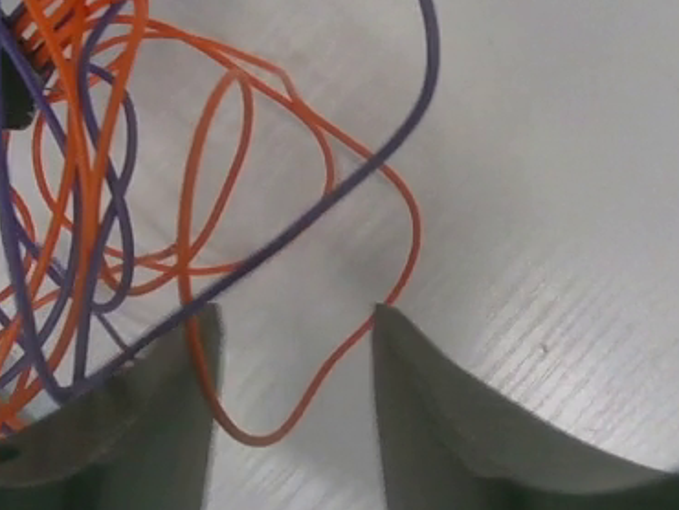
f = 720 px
Q: How far does the surface at (562, 171) lie from the point of view of this shot?
A: about 18.9 centimetres
Q: Camera distance of the surface at (413, 457)?
A: about 11.6 centimetres
Q: Not the pixel distance, the real one: how far is the surface at (413, 457) from the surface at (312, 33)?
A: about 12.2 centimetres
Q: What's the z-distance of the surface at (520, 310) from the camera?
A: about 18.9 centimetres
Q: From the camera, how far is the surface at (289, 237)?
A: about 19.3 centimetres
Q: how far away is the surface at (312, 33) from the camera in this shot
A: about 19.3 centimetres
Q: camera to the surface at (232, 378) distance pls
A: about 19.3 centimetres
Q: If I'm looking through this camera, how far away is the surface at (641, 153)?
A: about 18.8 centimetres
